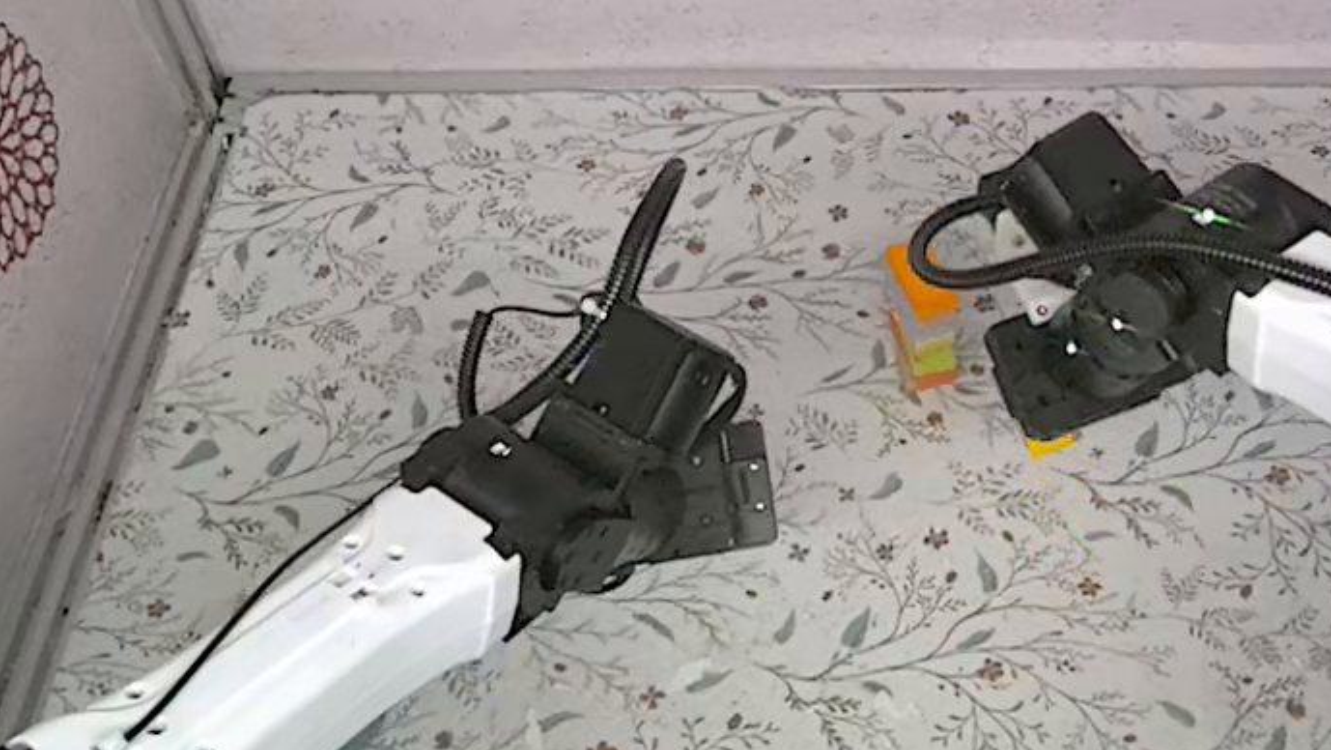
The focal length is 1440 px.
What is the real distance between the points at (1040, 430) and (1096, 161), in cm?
16.0
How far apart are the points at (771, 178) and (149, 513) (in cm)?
51.6
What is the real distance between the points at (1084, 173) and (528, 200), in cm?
60.5
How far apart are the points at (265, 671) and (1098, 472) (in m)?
0.635
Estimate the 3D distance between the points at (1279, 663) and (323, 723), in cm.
63.0
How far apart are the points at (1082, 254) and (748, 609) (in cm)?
38.5
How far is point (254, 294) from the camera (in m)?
1.096
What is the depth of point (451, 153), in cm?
119.3
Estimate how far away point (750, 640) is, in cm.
92.4
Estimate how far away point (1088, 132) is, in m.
0.685
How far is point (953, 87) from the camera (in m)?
1.242
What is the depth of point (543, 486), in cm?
59.5
